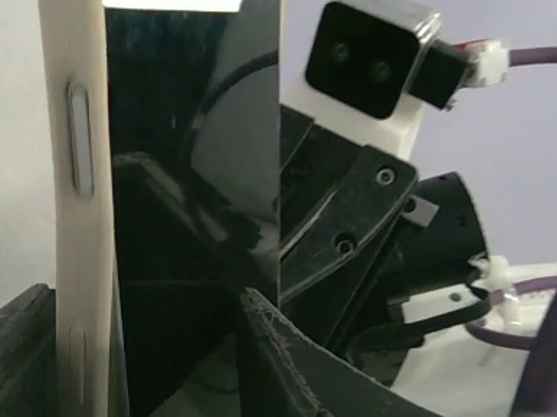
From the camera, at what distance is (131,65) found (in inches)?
4.14

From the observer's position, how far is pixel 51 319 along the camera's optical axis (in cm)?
11.9

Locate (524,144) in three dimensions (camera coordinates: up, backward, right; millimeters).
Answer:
(75, -801, 285)

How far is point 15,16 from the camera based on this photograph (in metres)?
0.545

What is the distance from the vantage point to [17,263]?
411 mm

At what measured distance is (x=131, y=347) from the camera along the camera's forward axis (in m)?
0.116

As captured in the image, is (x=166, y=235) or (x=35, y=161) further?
(x=35, y=161)

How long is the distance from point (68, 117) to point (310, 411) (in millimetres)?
57

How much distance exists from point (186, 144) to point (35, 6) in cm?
56.1

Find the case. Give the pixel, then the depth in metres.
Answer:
(78, 163), 0.097 metres

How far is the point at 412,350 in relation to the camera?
1.195 feet

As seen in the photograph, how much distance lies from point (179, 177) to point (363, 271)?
0.427 ft

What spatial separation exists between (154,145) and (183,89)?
1.2cm

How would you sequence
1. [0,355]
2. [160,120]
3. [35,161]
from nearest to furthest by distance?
[0,355] < [160,120] < [35,161]

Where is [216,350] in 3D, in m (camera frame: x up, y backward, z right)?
(-0.032, -0.141, -0.014)

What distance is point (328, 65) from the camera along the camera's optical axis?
10.28 inches

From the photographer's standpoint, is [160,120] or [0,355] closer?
[0,355]

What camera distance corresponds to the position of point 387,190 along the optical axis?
0.234 m
